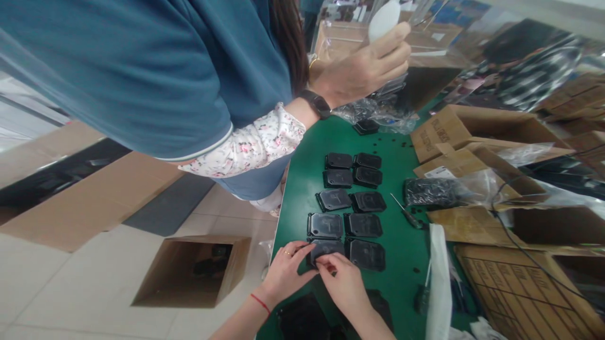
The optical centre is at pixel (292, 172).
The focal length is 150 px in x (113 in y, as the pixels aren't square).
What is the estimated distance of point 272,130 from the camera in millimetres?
209

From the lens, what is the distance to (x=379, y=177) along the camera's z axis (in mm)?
516

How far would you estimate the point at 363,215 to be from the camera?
43.8cm

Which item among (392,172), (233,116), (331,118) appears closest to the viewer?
(233,116)

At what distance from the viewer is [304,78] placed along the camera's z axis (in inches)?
11.39

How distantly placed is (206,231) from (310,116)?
1373 millimetres

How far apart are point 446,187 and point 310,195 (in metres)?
0.39

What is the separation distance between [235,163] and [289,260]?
0.32 meters

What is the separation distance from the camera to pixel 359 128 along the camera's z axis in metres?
0.69

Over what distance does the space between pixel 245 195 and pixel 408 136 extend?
2.651ft

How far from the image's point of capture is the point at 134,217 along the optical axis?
1.02 m

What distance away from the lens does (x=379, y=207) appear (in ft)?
1.52

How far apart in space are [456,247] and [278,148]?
2.047 feet

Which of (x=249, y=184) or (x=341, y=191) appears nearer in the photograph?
(x=249, y=184)

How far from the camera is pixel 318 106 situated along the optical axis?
0.22 m

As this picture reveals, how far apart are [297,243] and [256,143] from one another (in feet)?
1.12

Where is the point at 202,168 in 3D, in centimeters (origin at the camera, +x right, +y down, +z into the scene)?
(-11.4, -0.6, 18.9)

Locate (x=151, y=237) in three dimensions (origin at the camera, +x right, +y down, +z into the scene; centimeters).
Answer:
(-85.9, 52.8, 91.3)

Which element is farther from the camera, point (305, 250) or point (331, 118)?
point (331, 118)

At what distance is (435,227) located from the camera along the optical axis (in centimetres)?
43.6

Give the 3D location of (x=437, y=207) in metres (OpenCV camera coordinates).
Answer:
(0.445, 0.145, 0.462)

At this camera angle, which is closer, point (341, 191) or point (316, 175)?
point (341, 191)

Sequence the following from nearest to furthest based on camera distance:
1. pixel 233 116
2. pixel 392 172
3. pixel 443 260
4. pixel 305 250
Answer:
pixel 233 116 < pixel 305 250 < pixel 443 260 < pixel 392 172
